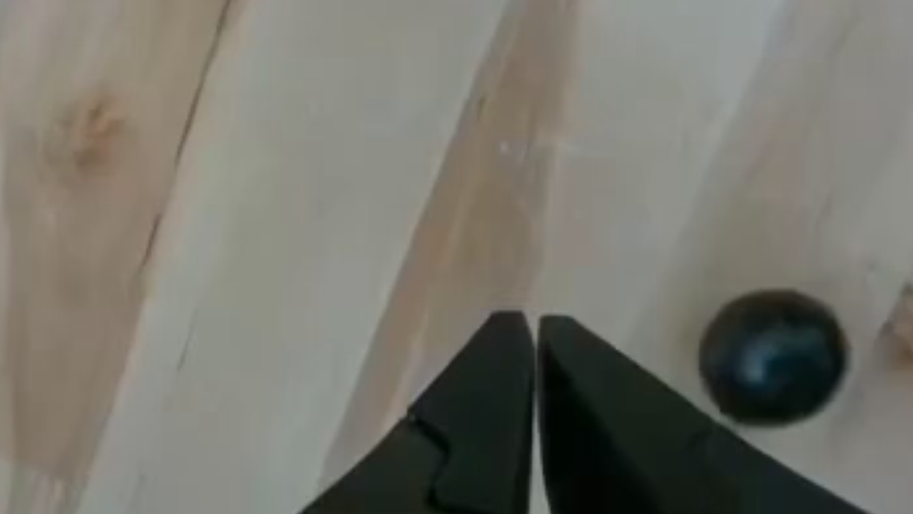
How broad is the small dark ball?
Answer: 1.1 inches.
